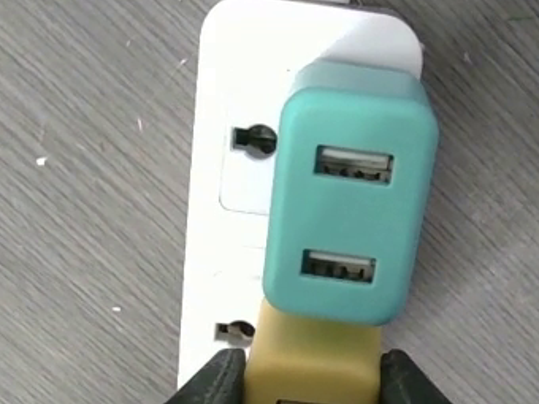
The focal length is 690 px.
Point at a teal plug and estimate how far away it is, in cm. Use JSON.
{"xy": [355, 121], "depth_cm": 10.9}
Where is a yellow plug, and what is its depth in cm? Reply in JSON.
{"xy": [313, 366], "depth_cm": 12.3}
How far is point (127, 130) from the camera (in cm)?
19.2
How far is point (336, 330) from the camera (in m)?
0.131
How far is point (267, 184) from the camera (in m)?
0.158
